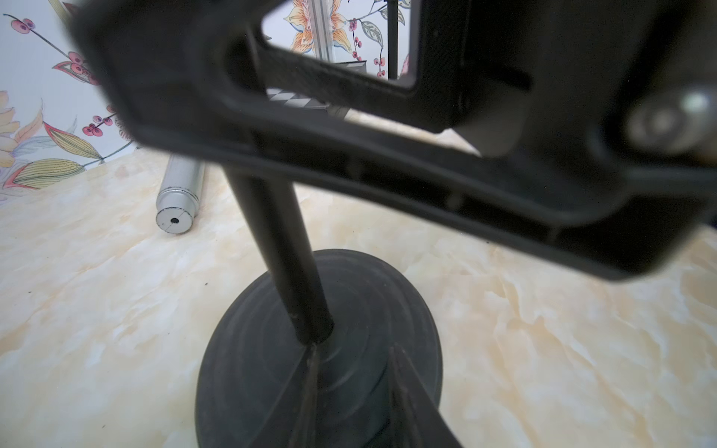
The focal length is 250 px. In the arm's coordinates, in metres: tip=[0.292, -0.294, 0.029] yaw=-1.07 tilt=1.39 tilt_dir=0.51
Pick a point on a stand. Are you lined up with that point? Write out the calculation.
Stand: at (302, 378)
Going straight down, the gripper lands at: (356, 364)
Error right in the image ~ -0.015 m
Error up in the image ~ -0.012 m
Image right, in the arm's axes = (cos(yaw), sin(yaw)) = (cos(-1.07), sin(-1.07)) = (0.480, -0.877)
Image up, in the arm's axes = (-sin(yaw), cos(yaw)) = (0.877, 0.480)
Move = error right * image right + error up * image up = -0.015 * (0.480, -0.877) + (-0.012) * (0.877, 0.480) = (-0.018, 0.007) m
Goal = tip + move = (0.292, -0.294) + (-0.018, 0.007) = (0.274, -0.287) m
Distance to move = sqrt((-0.018)**2 + 0.007**2) = 0.019 m
Lined up (within 0.02 m)? 0.019 < 0.02, so yes
